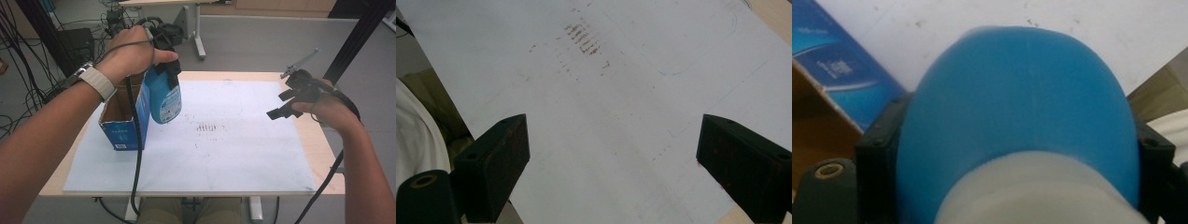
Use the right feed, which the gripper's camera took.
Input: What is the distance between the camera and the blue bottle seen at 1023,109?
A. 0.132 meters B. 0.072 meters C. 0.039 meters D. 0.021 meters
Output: B
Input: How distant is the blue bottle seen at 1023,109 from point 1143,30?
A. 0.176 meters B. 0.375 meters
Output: B
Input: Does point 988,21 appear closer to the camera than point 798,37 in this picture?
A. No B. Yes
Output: A
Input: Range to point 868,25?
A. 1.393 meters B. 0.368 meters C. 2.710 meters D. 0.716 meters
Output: B
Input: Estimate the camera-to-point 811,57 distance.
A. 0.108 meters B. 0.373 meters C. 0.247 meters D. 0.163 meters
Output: C
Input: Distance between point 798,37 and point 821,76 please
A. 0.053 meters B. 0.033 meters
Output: A
